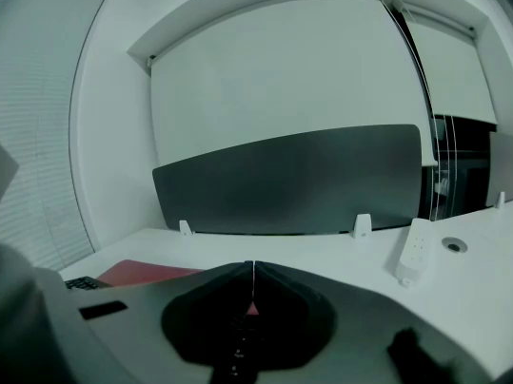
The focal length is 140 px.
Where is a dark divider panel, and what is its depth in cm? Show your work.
Pixel: (289, 182)
Opposite edges: (284, 135), (295, 234)
Size in pixels = √((295 − 284)² + (234 − 135)²) = 100 px
Physical size ≈ 23.6 cm
Depth = focal length × physical size ÷ size in pixels = 140 × 23.6 ÷ 100 = 33.0 cm
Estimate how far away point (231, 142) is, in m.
0.533
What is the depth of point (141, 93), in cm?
59.1
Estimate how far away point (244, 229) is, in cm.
39.1
